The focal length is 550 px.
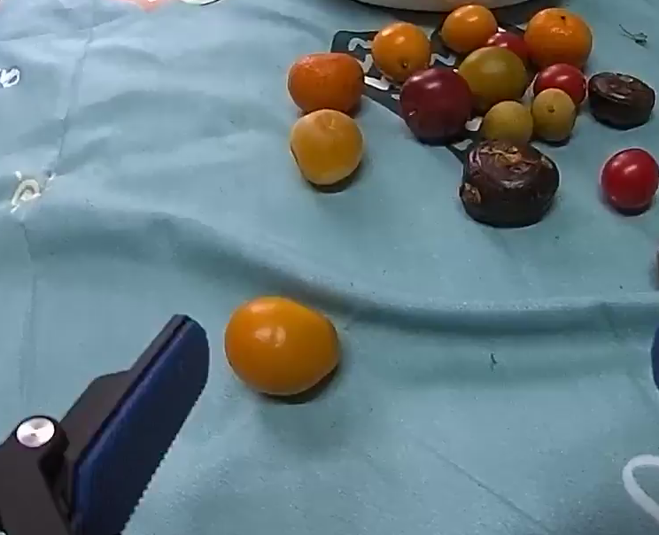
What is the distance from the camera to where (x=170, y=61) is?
1.208 feet

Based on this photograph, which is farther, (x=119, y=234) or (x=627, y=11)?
(x=627, y=11)

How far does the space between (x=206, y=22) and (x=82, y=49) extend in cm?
11.1

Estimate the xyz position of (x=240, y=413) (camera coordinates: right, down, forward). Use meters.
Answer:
(-0.035, 0.056, 0.203)

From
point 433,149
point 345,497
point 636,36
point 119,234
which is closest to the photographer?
point 345,497

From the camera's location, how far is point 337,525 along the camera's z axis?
0.163m

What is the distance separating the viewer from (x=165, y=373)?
0.329ft

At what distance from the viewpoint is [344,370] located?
0.688ft

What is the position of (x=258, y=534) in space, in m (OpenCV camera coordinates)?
(-0.027, 0.089, 0.165)

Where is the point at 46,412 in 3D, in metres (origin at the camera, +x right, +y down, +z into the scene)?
(-0.126, 0.069, 0.213)

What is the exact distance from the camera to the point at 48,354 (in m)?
0.231

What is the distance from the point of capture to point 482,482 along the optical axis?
0.535 ft

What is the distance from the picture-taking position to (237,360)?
19.1 centimetres

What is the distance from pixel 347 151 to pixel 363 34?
14.8cm

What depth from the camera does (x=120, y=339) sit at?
0.764 feet

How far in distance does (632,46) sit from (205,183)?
304 millimetres

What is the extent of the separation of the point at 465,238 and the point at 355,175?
0.227 ft

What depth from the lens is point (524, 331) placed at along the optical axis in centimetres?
19.9

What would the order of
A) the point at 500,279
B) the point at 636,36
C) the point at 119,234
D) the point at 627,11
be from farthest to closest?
the point at 627,11 > the point at 636,36 > the point at 119,234 > the point at 500,279

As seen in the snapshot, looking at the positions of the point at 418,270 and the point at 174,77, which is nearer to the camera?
the point at 418,270

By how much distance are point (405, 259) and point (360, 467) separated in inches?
3.93

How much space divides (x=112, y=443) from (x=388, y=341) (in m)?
0.145

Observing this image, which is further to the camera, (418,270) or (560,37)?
(560,37)
